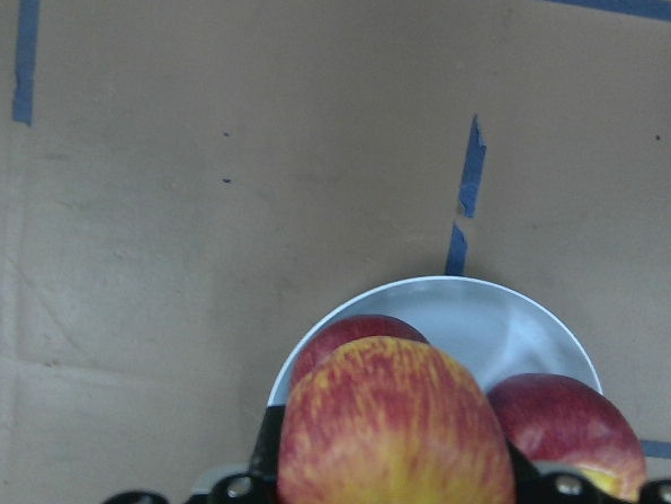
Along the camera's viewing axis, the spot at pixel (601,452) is 22.7 cm out.
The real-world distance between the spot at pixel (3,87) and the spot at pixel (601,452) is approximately 33.3 cm.
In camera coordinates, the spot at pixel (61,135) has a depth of 26.7 cm.
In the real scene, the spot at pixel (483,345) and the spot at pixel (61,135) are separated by 24.8 cm, point to point.
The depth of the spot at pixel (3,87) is 26.3 cm.
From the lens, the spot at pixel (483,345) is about 28.5 cm away.
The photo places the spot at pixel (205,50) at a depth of 26.1 cm.
